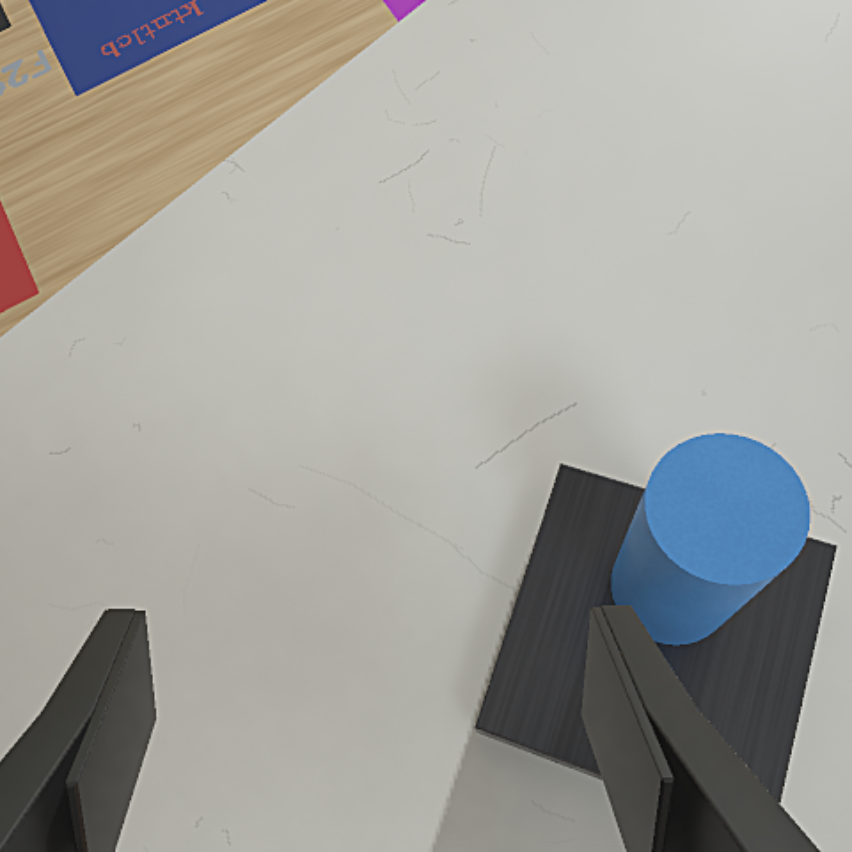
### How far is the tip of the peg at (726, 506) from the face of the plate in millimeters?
65

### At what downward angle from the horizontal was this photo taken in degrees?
68

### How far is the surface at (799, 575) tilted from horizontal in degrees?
0

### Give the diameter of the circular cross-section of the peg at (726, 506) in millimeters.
28

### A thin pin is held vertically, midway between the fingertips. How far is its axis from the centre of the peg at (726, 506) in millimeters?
66

